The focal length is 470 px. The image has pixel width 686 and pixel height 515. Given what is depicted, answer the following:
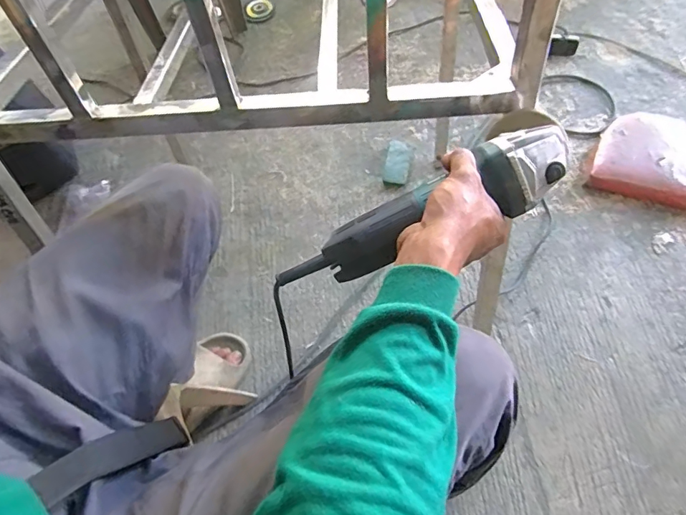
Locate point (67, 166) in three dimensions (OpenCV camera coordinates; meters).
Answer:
(-0.640, -0.212, 1.110)

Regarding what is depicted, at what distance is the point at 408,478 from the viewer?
0.28 metres

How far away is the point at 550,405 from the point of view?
883 mm

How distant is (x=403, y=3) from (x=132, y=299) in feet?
4.24

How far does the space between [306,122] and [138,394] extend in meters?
0.33

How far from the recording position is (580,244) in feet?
3.36

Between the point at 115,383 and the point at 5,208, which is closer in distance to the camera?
the point at 115,383

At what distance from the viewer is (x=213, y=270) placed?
1.07 m

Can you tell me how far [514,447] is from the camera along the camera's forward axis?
0.85 meters

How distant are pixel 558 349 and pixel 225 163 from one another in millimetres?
896

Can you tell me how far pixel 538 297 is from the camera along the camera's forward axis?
97.1cm

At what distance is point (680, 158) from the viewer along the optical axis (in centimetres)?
107.1

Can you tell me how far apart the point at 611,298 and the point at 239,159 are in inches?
36.52

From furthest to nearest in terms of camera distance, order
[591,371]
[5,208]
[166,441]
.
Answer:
[591,371] > [5,208] > [166,441]

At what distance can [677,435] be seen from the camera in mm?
847

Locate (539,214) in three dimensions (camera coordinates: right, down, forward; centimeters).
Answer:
(45.6, -9.9, 106.1)

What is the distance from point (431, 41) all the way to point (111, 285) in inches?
46.93

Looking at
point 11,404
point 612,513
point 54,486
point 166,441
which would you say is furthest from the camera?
point 612,513

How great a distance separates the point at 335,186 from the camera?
3.751 ft

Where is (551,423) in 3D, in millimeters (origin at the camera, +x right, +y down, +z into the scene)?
(398, 316, 870)

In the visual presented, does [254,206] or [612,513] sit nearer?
[612,513]

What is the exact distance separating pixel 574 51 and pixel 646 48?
212 mm

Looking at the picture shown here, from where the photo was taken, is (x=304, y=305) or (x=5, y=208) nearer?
(x=5, y=208)
